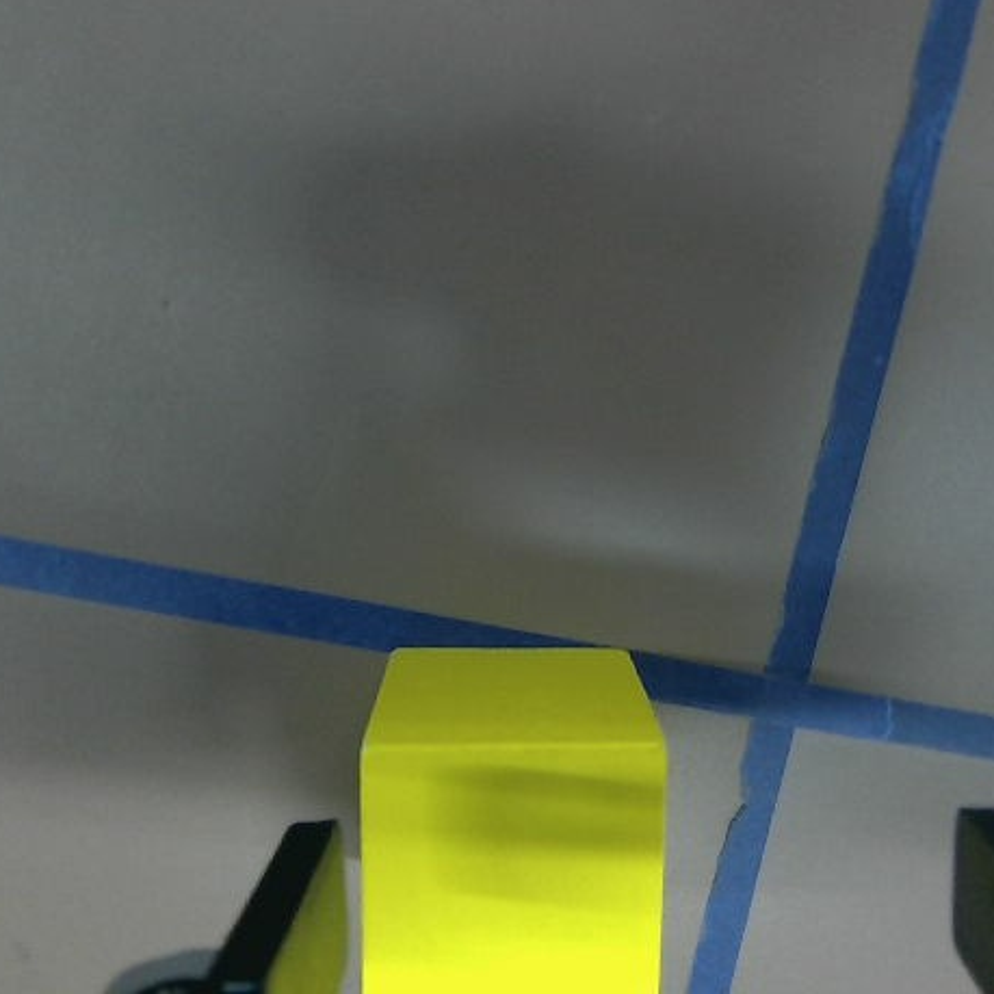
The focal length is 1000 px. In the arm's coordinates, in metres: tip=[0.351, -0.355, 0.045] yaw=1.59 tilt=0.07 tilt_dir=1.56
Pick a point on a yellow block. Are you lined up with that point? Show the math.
Yellow block: pixel (512, 821)
Spot straight below the gripper: (641, 836)
Offset right in the picture ≈ -0.021 m
Offset up in the picture ≈ 0.003 m
Picture right, in the arm's axes = (cos(yaw), sin(yaw)) = (cos(1.59), sin(1.59)) = (-0.019, 1.000)
Picture up, in the arm's axes = (-sin(yaw), cos(yaw)) = (-1.000, -0.019)
Move = offset right × picture right + offset up × picture up = -0.021 × (-0.019, 1.000) + 0.003 × (-1.000, -0.019) = (-0.003, -0.021) m
New position = tip + move = (0.351, -0.355) + (-0.003, -0.021) = (0.348, -0.376) m
Length of the move = √((-0.003)² + (-0.021)²) = 0.021 m
Lined up (within 0.02 m)? 0.021 ≥ 0.02, so no
